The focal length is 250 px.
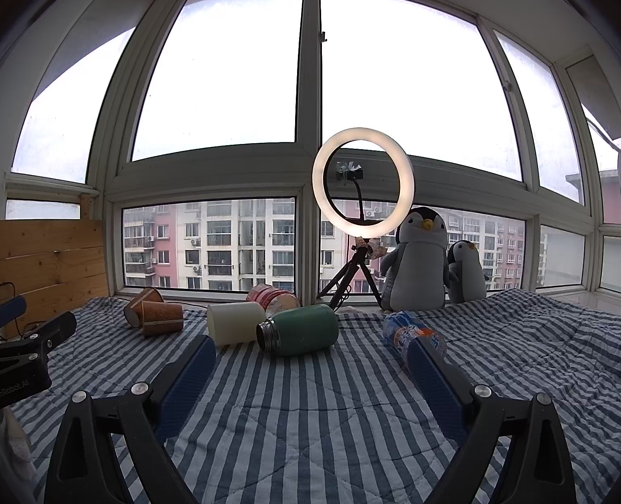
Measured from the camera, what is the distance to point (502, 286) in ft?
2.496

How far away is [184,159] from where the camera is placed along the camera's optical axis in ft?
2.105

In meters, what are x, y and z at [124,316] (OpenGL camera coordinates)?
(-0.412, -0.134, -0.421)

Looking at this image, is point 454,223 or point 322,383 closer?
point 322,383

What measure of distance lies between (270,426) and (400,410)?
5.72 inches

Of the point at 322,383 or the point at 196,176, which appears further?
the point at 196,176

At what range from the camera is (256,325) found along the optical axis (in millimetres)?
375

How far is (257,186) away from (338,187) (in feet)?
0.730

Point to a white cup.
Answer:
(235, 323)

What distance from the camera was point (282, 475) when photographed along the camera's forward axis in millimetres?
139

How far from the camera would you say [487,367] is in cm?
28.1

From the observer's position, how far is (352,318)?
1.759 ft

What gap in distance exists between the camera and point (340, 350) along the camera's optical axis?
0.393 meters

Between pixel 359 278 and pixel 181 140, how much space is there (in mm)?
716

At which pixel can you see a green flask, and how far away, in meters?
[299,329], 0.368 meters

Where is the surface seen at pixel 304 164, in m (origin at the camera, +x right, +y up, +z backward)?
(-0.017, 0.242, -0.651)

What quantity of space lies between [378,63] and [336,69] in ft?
0.524

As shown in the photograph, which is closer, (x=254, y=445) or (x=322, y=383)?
(x=254, y=445)

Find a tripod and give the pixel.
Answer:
(363, 191)

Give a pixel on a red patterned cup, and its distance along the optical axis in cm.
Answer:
(272, 297), 45.4 cm

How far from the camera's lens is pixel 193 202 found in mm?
701

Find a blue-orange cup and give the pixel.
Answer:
(409, 337)
